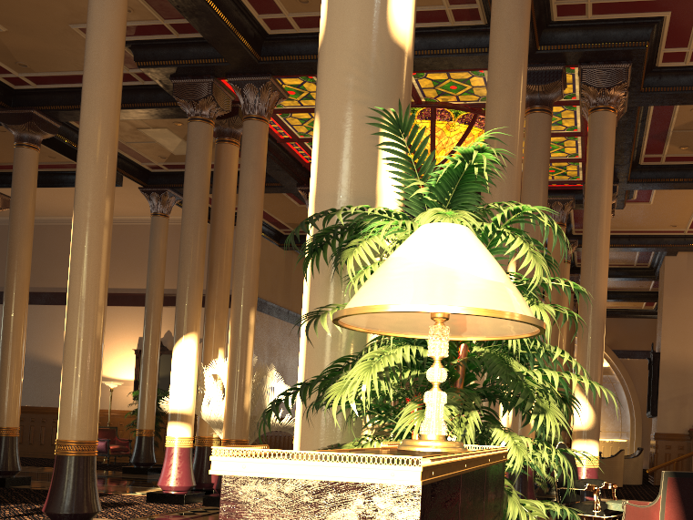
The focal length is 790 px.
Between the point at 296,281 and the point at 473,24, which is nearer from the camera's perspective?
the point at 473,24

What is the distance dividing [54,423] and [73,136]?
9.13 metres

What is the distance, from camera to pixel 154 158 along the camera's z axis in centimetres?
1673

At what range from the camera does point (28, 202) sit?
45.0 feet

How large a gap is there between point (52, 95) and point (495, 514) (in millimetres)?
13534

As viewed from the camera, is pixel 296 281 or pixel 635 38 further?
pixel 296 281

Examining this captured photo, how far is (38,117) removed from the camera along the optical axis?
1386 centimetres

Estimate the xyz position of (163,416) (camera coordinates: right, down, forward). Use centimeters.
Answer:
(-459, 398, 2049)

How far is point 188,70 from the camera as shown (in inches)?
465

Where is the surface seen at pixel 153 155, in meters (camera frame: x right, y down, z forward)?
(-3.68, -1.91, 16.50)

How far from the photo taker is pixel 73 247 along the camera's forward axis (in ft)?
26.6

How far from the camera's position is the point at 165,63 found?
11.8m

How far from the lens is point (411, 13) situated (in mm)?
3112

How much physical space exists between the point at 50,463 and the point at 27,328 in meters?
4.61

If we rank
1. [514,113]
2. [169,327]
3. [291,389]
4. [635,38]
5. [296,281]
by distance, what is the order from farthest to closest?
[296,281] > [169,327] > [635,38] > [514,113] > [291,389]

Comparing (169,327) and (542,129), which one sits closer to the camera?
(542,129)

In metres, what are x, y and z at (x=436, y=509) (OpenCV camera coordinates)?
(0.11, 0.30, 0.92)

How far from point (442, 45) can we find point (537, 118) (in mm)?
1524

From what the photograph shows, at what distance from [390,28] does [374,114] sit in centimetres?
32

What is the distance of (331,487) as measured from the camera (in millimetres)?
873

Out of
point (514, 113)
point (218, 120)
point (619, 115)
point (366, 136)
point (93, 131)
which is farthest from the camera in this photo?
point (218, 120)

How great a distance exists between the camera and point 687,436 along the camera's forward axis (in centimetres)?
1868

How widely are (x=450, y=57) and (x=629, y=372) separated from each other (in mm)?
22701
